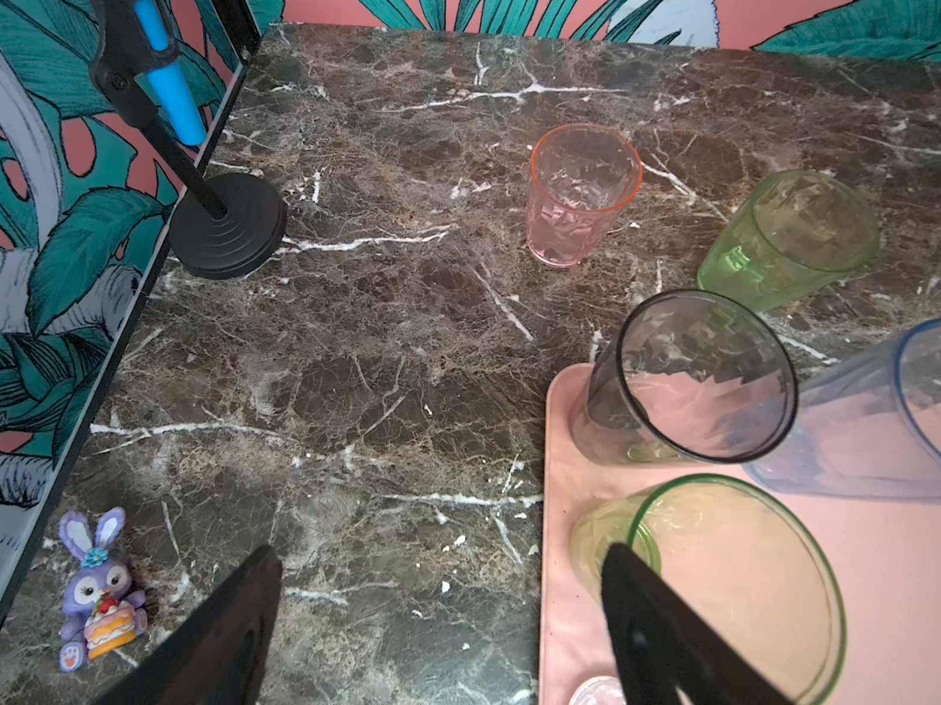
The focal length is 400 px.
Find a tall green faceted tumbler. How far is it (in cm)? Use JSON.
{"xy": [797, 238], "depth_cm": 32.1}
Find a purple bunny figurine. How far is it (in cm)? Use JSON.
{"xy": [102, 610], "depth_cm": 26.5}
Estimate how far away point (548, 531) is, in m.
0.29
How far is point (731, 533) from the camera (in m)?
0.20
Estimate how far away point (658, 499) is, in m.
0.18
